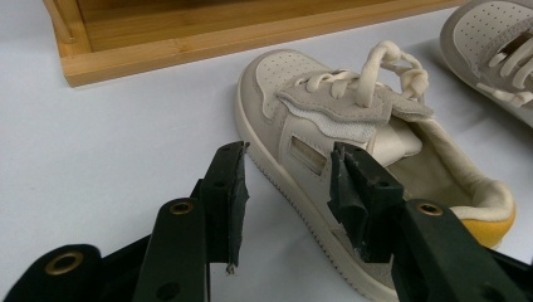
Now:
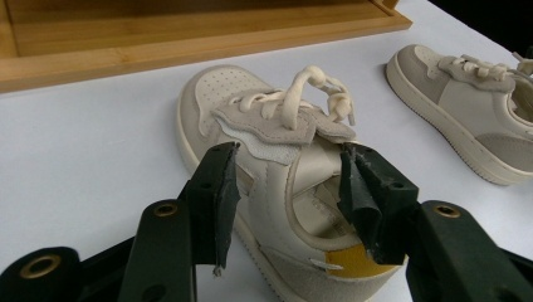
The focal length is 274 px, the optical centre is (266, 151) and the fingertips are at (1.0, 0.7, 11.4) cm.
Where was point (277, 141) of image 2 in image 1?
[351, 119]
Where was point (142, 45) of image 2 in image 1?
[198, 35]
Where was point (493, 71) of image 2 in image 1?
out of view
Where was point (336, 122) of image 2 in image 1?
[410, 100]
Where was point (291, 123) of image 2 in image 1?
[365, 101]
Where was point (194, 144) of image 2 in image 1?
[257, 127]
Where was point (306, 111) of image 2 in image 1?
[378, 89]
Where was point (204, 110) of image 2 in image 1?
[267, 93]
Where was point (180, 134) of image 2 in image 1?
[242, 118]
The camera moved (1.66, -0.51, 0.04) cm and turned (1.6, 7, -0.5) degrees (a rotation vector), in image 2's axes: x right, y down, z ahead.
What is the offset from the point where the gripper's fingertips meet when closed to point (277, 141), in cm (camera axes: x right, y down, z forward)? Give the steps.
Same point in image 1: (351, 119)
Lens distortion: small
Corrected for the turn = (351, 119) rotated by (-1.6, -7, 0.5) degrees = (316, 128)
Shift in x = 316 - 277 = 39 px
Pixels from centre = 316 - 266 = 50 px
Depth = (focal length * move right - pixels from centre * move ahead) / shift = (274 * 1.66 - 50 * 0.04) / 39 = (454.84 - 2) / 39 = 452.84 / 39 = 11.6 cm
Right of the camera = (x - centre x) * depth / focal length = (277 - 266) * 11.6 / 274 = 0.5 cm
Down from the camera = (y - centre y) * depth / focal length = (141 - 151) * 11.6 / 274 = -0.4 cm
From the fingertips = (right, down, depth) - fingertips = (0.5, -0.4, 11.6) - (1.0, 0.7, 11.4) = (-0.5, -1.1, 0.2) cm
Between the fingers? maybe
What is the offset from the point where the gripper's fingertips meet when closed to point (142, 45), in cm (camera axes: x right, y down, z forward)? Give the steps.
Same point in image 1: (198, 35)
Lens distortion: small
Corrected for the turn = (198, 35) rotated by (-1.6, -7, 0.5) degrees = (163, 39)
Shift in x = 163 - 142 = 21 px
Pixels from centre = 163 - 266 = -103 px
Depth = (focal length * move right - pixels from centre * move ahead) / shift = (274 * 1.66 - (-103) * 0.04) / 21 = (454.84 - (-4.12)) / 21 = 458.96 / 21 = 21.9 cm
Right of the camera = (x - centre x) * depth / focal length = (142 - 266) * 21.9 / 274 = -9.9 cm
Down from the camera = (y - centre y) * depth / focal length = (45 - 151) * 21.9 / 274 = -8.5 cm
From the fingertips = (right, down, depth) - fingertips = (-9.9, -8.5, 21.9) - (1.0, 0.7, 11.4) = (-10.9, -9.2, 10.5) cm
Between the fingers? no
